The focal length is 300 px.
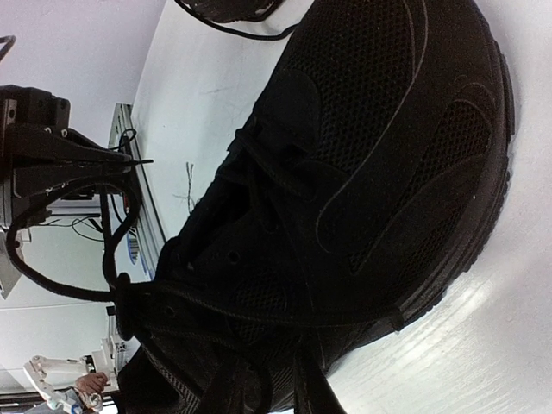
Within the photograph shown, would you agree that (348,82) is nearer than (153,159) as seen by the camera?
Yes

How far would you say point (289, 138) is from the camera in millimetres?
88

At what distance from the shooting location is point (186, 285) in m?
0.091

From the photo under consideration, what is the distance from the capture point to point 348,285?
0.088 metres

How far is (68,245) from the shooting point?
132.1cm

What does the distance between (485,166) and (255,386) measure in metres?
0.116

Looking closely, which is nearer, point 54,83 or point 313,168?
point 313,168

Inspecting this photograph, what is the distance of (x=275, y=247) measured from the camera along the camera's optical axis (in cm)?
8.9

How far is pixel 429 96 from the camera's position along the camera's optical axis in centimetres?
6.7

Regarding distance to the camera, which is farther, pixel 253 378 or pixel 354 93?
pixel 253 378

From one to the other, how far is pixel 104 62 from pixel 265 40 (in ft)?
1.526

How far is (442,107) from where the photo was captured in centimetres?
6.7

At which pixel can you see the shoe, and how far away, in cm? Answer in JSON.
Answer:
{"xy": [371, 164], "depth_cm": 7.6}

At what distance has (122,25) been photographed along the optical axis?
451mm

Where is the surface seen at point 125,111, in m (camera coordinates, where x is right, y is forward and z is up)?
(-0.316, 0.578, 0.210)

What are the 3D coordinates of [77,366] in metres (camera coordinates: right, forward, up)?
(-0.648, 0.757, -0.537)

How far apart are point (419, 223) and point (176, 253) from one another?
0.274 feet

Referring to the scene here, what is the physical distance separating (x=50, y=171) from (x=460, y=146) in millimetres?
208
